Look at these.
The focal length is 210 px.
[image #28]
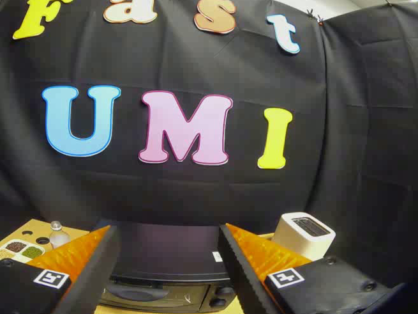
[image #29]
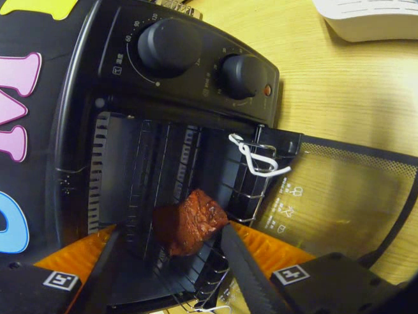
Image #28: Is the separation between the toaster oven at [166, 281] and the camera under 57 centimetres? yes
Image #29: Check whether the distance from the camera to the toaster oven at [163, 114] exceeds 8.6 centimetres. yes
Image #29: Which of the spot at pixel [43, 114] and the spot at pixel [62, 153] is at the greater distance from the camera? the spot at pixel [43, 114]
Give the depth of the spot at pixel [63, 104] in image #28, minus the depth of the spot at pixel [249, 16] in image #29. 39 centimetres
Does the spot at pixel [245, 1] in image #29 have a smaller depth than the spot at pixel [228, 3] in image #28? yes
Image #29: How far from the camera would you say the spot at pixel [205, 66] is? 12 centimetres
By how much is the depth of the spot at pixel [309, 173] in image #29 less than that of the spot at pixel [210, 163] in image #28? 66 centimetres
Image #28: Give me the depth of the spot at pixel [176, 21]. 70 centimetres
